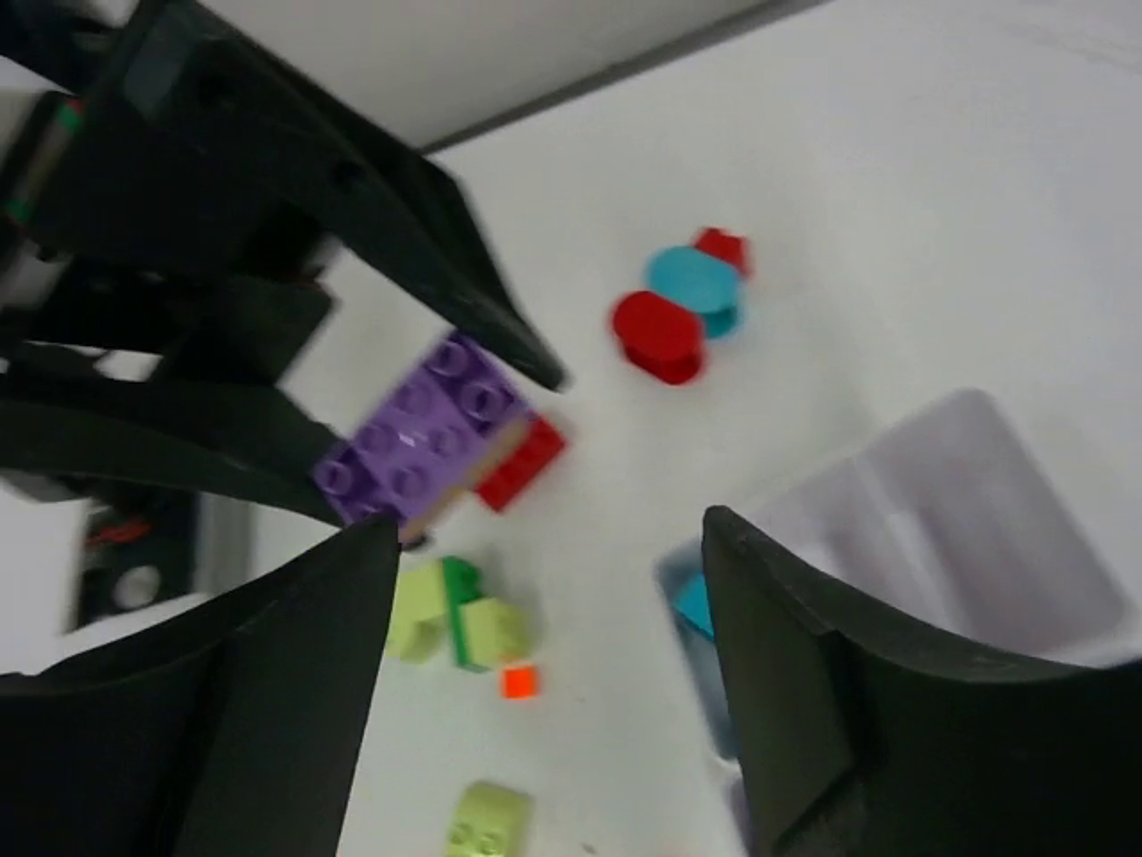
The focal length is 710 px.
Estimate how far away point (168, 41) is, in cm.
13.4
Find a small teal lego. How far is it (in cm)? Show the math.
Location: (696, 281)
Opposite edges: (660, 252), (738, 317)
Size in the image = sqrt((738 - 660)^2 + (317 - 252)^2) = 102 px
Physical size: about 6.6 cm
Depth = focal length * physical size / size in the image = 710 * 6.6 / 102 = 45.9 cm
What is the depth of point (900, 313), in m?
0.417
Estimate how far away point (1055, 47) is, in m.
0.461
